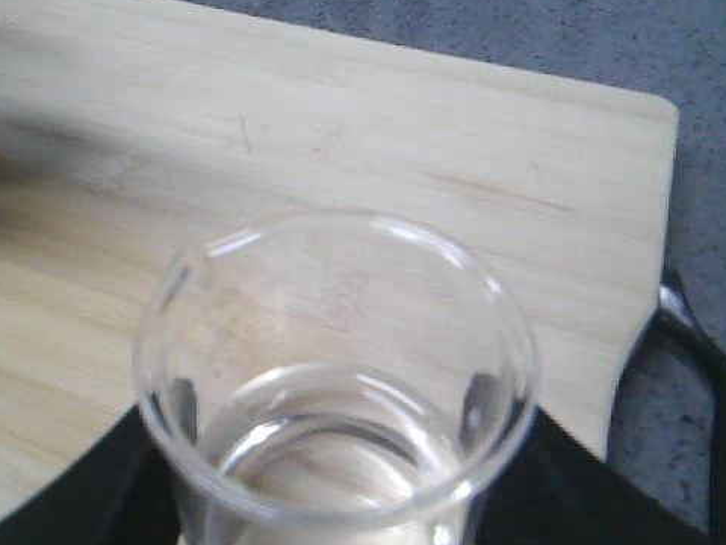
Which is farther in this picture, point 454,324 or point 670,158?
point 670,158

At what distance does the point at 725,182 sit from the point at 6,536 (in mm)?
237

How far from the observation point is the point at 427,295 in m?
0.104

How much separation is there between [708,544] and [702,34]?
0.305 m

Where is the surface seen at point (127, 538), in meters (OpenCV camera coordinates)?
(-0.025, 0.029, 0.082)

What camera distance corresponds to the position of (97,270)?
7.12 inches

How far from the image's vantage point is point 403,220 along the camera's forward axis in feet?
0.655

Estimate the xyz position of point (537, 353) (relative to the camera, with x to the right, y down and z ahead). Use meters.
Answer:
(0.038, 0.017, 0.163)

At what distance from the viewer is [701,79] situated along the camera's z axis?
0.971 feet

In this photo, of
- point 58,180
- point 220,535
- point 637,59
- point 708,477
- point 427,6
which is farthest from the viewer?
point 427,6

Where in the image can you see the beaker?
(333, 397)

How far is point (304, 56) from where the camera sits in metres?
0.262

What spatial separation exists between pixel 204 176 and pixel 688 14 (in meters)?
0.252

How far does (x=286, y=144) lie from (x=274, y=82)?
0.121ft

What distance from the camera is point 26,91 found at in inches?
9.41

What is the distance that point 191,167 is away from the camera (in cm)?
21.2

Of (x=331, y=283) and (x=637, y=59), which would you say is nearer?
(x=331, y=283)

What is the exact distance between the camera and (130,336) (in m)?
0.166
